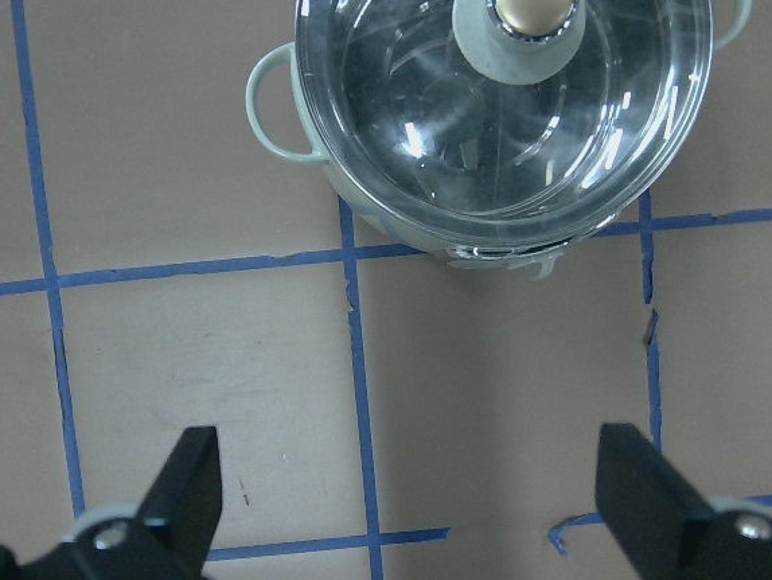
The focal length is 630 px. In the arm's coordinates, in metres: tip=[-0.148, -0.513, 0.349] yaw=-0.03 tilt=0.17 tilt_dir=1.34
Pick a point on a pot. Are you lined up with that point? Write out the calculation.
Pot: pixel (490, 112)
Spot straight below the gripper: (372, 321)
Gap right in the picture ≈ 0.084 m
Gap up in the picture ≈ 0.155 m
Picture right, in the arm's axes = (cos(yaw), sin(yaw)) = (cos(-0.03), sin(-0.03)) = (1.000, -0.030)
Picture up, in the arm's axes = (-sin(yaw), cos(yaw)) = (0.030, 1.000)
Move = gap right * picture right + gap up * picture up = 0.084 * (1.000, -0.030) + 0.155 * (0.030, 1.000) = (0.089, 0.152) m
Target = tip + move = (-0.148, -0.513) + (0.089, 0.152) = (-0.059, -0.361) m
Length of the move = sqrt(0.089^2 + 0.152^2) = 0.176 m
Lined up (within 0.02 m)? 0.176 >= 0.02, so no
